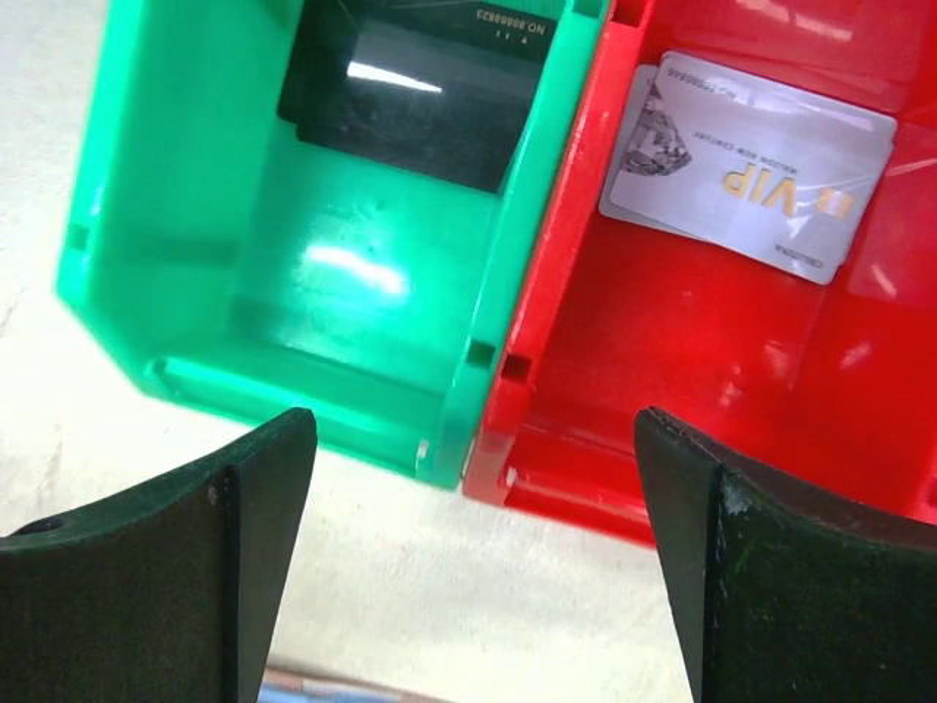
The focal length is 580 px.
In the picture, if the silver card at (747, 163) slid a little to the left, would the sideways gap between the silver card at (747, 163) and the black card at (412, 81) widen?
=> no
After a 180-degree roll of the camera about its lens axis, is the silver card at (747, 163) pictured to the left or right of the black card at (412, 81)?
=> left
